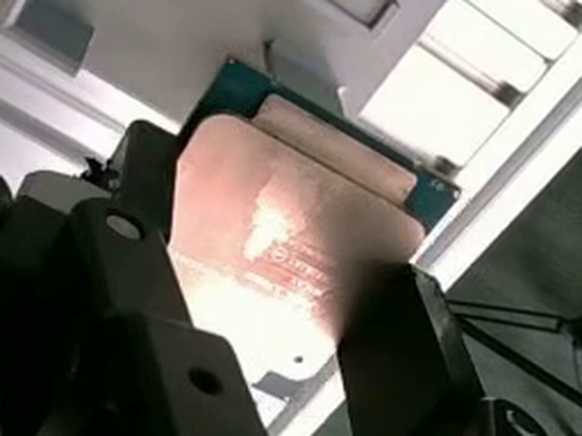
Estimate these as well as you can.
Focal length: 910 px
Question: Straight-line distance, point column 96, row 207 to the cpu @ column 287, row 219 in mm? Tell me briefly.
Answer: It comes to 42 mm.

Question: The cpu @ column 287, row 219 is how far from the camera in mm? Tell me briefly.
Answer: Approximately 145 mm.

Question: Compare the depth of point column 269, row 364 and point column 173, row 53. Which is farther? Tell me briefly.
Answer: That would be point column 173, row 53.

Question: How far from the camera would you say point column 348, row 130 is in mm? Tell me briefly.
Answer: Somewhere near 142 mm.

